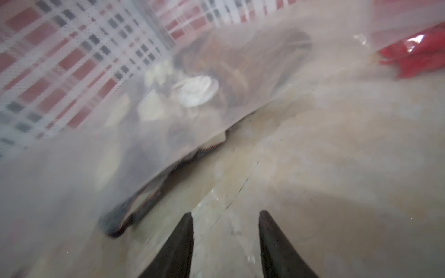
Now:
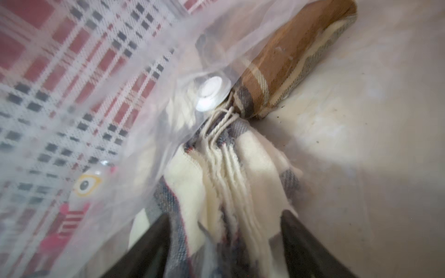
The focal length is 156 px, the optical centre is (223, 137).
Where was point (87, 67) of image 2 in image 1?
[48, 63]
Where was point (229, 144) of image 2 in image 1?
moved
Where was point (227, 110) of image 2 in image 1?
moved
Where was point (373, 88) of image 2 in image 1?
[316, 102]
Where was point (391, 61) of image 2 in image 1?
[326, 85]
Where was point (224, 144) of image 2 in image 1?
moved
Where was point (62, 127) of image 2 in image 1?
out of view
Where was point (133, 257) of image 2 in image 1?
on the gripper
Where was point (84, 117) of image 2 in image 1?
[31, 117]
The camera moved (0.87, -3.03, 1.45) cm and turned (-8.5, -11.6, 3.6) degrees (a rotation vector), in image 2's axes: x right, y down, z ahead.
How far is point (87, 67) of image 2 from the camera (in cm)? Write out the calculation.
In image 1: (48, 63)
Lens distortion: small, but non-square pixels can throw off triangulation
Estimated depth: about 45.5 cm
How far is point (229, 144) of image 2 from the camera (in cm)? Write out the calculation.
In image 1: it moved, so can't triangulate
Estimated depth: about 13.4 cm
